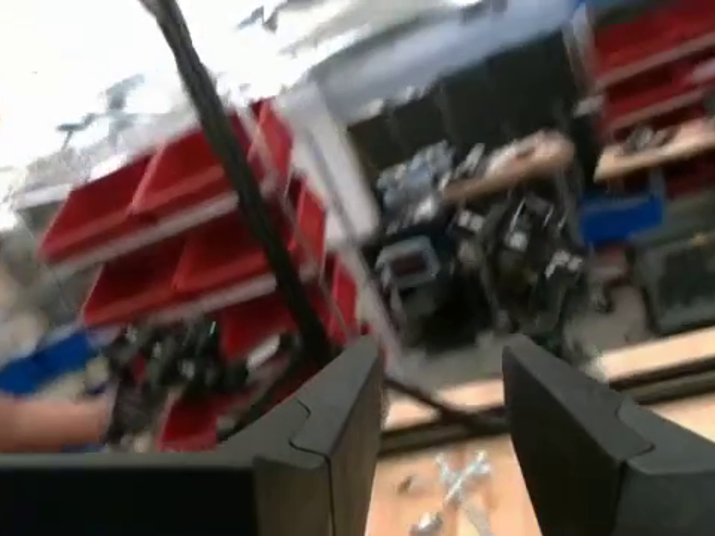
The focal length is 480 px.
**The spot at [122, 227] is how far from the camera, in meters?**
2.092 m.

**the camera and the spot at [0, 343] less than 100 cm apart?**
No.

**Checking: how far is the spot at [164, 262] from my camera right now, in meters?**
2.258 m.

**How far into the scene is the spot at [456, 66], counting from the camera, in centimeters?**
441.2 cm.

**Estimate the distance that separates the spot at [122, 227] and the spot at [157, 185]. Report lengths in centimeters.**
22.7 cm.

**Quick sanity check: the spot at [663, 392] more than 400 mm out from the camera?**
Yes.

